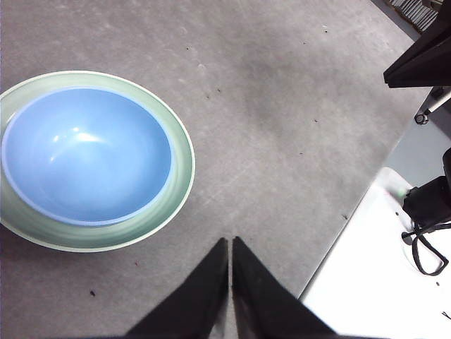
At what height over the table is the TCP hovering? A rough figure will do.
around 8 inches
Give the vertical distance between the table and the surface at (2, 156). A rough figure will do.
around 2 inches
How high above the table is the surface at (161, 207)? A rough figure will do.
around 1 inch
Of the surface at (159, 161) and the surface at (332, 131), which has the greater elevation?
the surface at (159, 161)
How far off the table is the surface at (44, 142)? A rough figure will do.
around 1 inch
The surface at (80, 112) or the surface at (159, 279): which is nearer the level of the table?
the surface at (159, 279)
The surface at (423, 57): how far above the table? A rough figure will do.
around 8 inches
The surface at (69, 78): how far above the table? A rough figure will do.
around 1 inch
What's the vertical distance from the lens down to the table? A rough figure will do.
around 13 inches
